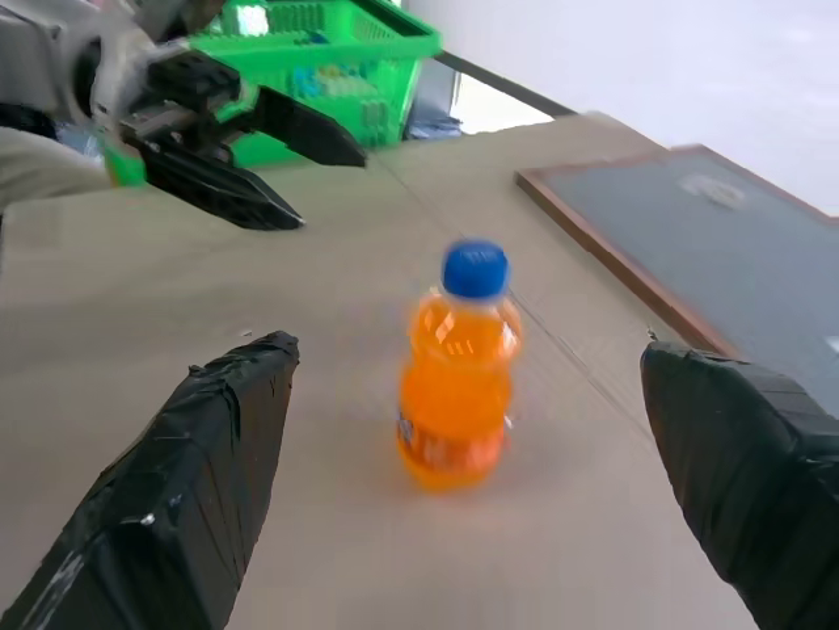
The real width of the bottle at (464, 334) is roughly 48 mm.
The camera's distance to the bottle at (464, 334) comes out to 225 mm.
